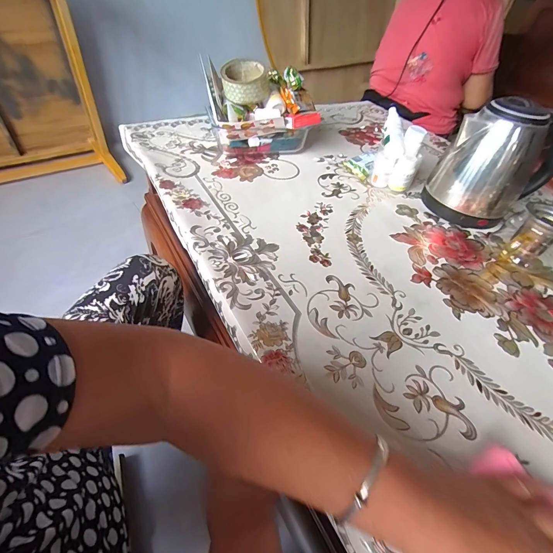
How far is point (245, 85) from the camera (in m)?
0.561
